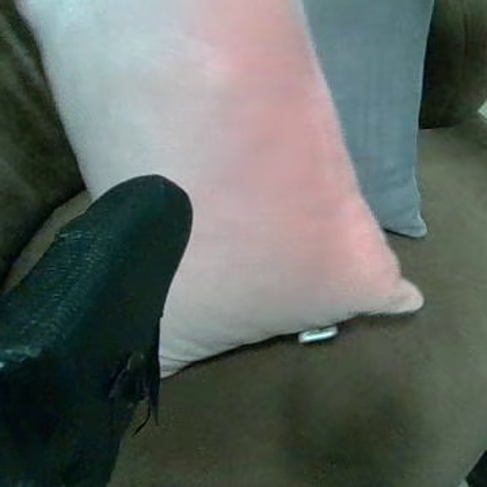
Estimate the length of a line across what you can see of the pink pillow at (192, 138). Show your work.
Real span ≈ 22.7 cm
Edges: (86, 181), (325, 85)
Span in the image = √((325 − 86)² + (181 − 85)²) = 258 px
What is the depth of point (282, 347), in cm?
54.6
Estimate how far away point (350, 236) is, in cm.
48.4
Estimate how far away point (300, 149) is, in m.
0.460
